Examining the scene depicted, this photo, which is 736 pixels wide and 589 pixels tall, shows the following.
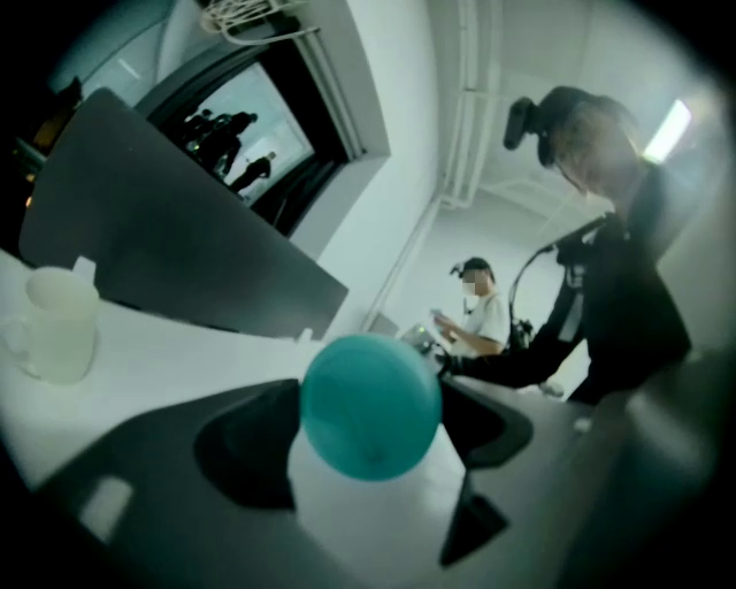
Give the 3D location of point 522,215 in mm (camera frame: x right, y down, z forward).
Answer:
(2004, -1040, 1708)

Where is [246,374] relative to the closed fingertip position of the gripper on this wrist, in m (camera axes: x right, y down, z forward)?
(-0.220, 0.084, 0.138)

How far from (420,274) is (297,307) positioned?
1.675 metres

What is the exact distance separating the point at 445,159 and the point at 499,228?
3.445 feet

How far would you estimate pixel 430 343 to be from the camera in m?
0.312

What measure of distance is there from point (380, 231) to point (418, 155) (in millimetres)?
690

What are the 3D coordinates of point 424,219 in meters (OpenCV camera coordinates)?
(0.621, -0.850, 1.795)

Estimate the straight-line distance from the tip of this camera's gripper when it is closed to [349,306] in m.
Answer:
1.104

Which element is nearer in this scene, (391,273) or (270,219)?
(270,219)

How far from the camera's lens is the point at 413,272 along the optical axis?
6.404ft

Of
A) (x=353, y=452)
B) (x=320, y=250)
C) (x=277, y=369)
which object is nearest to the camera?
(x=353, y=452)

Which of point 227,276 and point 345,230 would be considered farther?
point 345,230

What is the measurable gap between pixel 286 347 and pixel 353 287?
0.724 meters

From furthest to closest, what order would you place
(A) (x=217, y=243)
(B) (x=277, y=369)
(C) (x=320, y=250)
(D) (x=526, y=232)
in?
(D) (x=526, y=232)
(C) (x=320, y=250)
(B) (x=277, y=369)
(A) (x=217, y=243)

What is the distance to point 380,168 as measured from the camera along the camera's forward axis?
777 mm

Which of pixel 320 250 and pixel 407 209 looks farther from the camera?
pixel 407 209

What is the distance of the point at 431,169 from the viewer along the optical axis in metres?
1.443

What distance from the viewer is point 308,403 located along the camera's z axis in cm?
6.8

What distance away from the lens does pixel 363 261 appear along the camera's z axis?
1.100 meters

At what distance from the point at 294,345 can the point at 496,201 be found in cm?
276.3

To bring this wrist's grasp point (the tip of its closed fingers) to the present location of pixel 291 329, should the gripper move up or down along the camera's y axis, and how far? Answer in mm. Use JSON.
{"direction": "down", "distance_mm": 49}

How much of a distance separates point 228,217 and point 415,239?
1751 millimetres

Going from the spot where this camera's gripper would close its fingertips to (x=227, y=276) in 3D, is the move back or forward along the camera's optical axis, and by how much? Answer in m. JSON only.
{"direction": "forward", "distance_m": 0.159}

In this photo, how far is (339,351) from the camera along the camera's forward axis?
6.8 centimetres

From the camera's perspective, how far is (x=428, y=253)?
195.8cm

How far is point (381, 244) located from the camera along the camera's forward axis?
1.216 meters

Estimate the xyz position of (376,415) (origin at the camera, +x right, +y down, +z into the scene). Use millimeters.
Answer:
(3, 47, 60)
